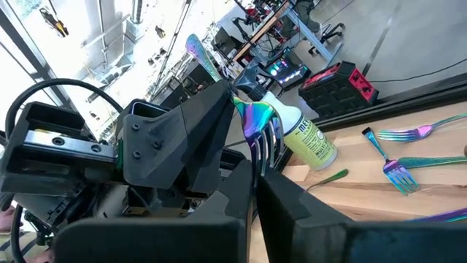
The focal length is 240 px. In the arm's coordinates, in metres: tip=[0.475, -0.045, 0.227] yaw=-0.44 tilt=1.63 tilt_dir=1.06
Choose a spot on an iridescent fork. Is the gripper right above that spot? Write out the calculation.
Iridescent fork: at (409, 135)
Spot straight below the gripper: below the picture
Gap right in the picture ≈ 0.129 m
Gap up in the picture ≈ 0.245 m
Picture right, in the arm's axes = (cos(yaw), sin(yaw)) = (cos(-0.44), sin(-0.44)) = (0.905, -0.426)
Picture up, in the arm's axes = (-sin(yaw), cos(yaw)) = (0.426, 0.905)
Move = gap right × picture right + gap up × picture up = 0.129 × (0.905, -0.426) + 0.245 × (0.426, 0.905) = (0.221, 0.167) m
Goal = tip + move = (0.475, -0.045) + (0.221, 0.167) = (0.696, 0.122) m
Length of the move = √(0.221² + 0.167²) = 0.277 m
Lined up (within 0.02 m)? 0.277 ≥ 0.02, so no
